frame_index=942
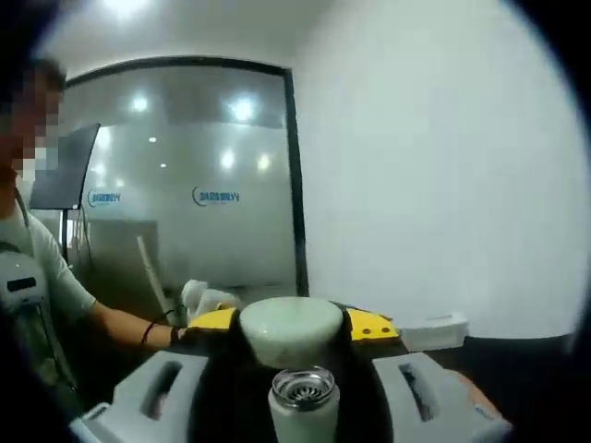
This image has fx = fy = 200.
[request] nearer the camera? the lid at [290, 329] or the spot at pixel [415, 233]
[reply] The lid at [290, 329].
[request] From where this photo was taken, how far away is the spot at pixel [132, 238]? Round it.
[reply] 0.71 metres.
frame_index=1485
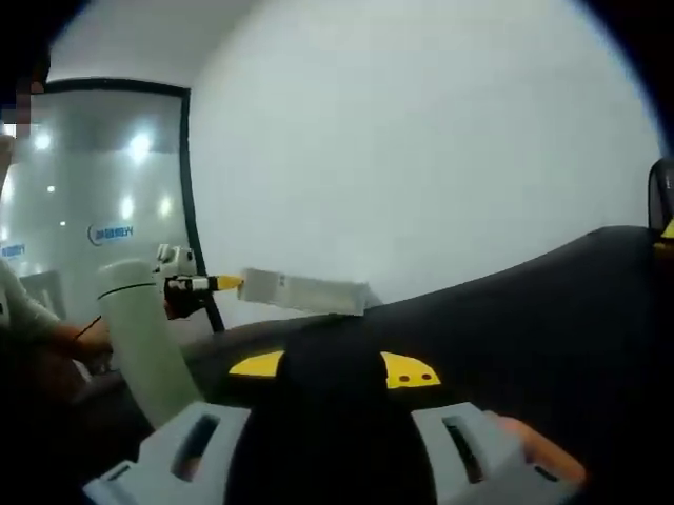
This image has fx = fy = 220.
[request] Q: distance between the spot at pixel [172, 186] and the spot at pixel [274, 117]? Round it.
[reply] 0.71 metres.
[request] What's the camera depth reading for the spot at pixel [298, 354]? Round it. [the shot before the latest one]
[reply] 0.08 metres.
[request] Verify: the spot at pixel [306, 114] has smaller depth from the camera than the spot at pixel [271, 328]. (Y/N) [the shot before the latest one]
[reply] N.
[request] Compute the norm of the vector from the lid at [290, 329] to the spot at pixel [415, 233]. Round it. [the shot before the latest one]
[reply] 0.52 metres.
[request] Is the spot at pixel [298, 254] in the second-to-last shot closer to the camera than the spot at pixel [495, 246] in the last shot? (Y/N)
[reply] N.
